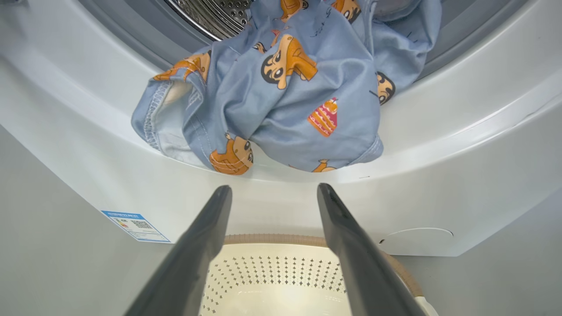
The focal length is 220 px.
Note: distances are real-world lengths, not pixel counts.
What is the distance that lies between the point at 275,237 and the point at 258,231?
0.05 meters

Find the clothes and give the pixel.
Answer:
(281, 101)

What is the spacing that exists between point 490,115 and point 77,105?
355 mm

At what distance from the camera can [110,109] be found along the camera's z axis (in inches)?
7.70

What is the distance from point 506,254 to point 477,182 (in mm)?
320

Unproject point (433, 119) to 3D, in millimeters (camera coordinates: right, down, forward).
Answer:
(128, -27, 177)

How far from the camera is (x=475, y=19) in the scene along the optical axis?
129mm

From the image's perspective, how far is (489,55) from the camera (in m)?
0.14

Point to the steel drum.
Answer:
(210, 13)

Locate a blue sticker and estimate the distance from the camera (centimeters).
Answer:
[135, 225], 34.8 centimeters

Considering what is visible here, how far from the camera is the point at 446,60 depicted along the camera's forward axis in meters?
0.14

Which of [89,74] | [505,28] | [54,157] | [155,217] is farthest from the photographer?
[155,217]

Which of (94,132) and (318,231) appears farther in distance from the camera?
(318,231)

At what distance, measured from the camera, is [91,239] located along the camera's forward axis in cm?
44.2

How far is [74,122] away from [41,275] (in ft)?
1.41

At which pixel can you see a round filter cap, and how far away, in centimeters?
[417, 241], 32.9 centimeters

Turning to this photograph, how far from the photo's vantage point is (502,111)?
0.533 ft

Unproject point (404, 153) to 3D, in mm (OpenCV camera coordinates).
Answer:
(117, 2, 202)

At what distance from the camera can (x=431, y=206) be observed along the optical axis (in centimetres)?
24.7

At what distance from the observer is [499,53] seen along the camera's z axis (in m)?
0.14
